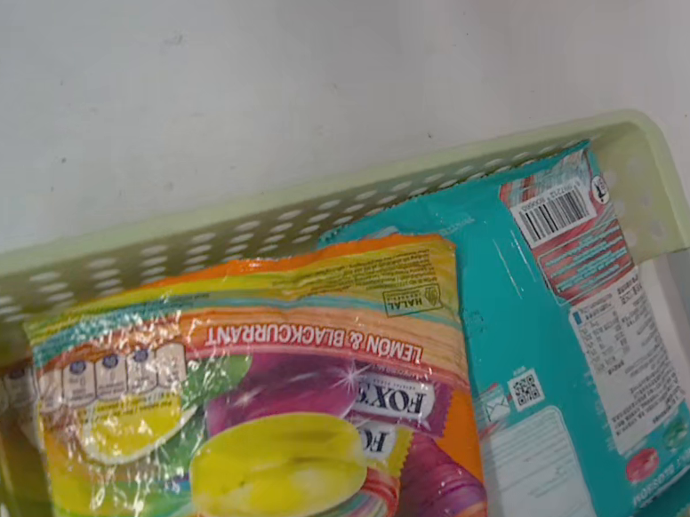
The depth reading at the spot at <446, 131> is 0.329 m.
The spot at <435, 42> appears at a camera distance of 0.336 m.
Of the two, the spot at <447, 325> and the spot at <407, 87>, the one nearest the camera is the spot at <447, 325>.
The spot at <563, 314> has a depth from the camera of 0.255 m.
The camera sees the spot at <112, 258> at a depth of 0.197 m.
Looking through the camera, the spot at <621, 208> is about 0.272 m away.
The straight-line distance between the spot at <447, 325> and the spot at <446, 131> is 0.143 m.
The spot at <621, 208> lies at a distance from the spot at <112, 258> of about 0.219 m.
